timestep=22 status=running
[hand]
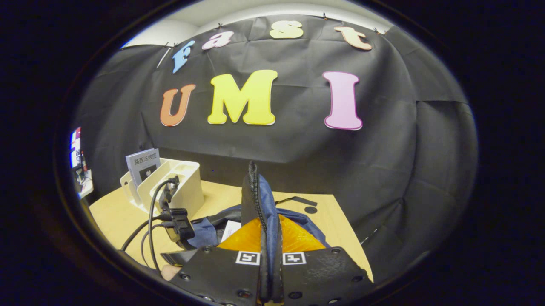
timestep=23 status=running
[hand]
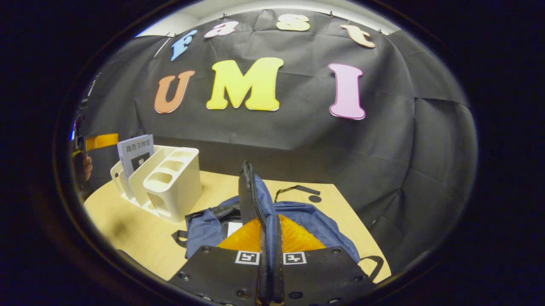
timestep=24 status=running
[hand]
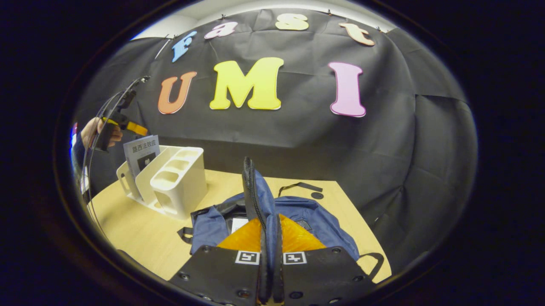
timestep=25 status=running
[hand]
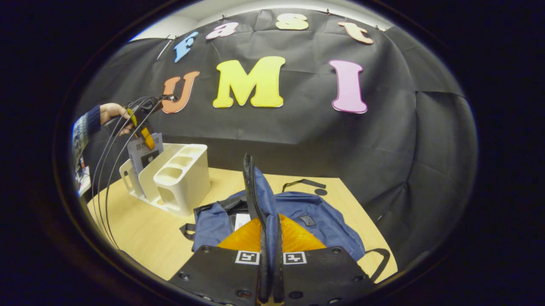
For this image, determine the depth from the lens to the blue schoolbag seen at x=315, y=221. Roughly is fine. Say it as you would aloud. three hundred thirty-four millimetres
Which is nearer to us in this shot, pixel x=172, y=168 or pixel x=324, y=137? pixel x=172, y=168
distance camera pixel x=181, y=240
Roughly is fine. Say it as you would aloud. two hundred fifty-nine millimetres
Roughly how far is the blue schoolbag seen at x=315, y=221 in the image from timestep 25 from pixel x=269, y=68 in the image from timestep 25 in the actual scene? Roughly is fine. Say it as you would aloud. seven hundred twenty-five millimetres
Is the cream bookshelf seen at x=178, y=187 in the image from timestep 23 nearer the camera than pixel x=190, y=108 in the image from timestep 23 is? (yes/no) yes
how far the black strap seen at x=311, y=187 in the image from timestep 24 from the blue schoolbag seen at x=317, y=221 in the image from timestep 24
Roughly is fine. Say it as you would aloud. two hundred eighty-four millimetres
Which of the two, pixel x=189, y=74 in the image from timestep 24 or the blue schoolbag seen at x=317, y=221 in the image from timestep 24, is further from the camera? pixel x=189, y=74 in the image from timestep 24
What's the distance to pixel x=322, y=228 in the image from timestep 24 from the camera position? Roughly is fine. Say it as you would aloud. three hundred twelve millimetres
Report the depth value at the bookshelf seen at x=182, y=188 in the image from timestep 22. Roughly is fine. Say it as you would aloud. three hundred sixty-eight millimetres
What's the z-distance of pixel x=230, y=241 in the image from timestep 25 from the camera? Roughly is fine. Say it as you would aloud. ninety millimetres
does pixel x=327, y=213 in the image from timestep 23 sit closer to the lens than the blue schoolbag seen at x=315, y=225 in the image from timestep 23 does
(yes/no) no
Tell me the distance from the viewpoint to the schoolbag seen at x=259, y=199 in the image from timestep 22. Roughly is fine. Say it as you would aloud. one hundred thirty-nine millimetres
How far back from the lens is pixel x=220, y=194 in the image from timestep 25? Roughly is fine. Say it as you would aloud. four hundred ninety-eight millimetres
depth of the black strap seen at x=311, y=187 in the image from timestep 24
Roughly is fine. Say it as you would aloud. six hundred seventeen millimetres
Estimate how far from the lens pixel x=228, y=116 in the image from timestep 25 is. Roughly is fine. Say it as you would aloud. six hundred thirty-two millimetres
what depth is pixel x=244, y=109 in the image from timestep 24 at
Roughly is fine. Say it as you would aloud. five hundred ninety-six millimetres
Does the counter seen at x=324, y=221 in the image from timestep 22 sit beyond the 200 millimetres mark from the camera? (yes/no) yes
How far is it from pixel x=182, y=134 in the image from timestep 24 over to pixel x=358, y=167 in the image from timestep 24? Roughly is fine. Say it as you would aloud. nine hundred seventy-two millimetres
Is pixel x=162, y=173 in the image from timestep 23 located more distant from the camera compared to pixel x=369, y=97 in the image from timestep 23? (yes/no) no
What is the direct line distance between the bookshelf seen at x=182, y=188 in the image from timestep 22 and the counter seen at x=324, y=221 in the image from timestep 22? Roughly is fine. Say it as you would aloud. five hundred eighteen millimetres
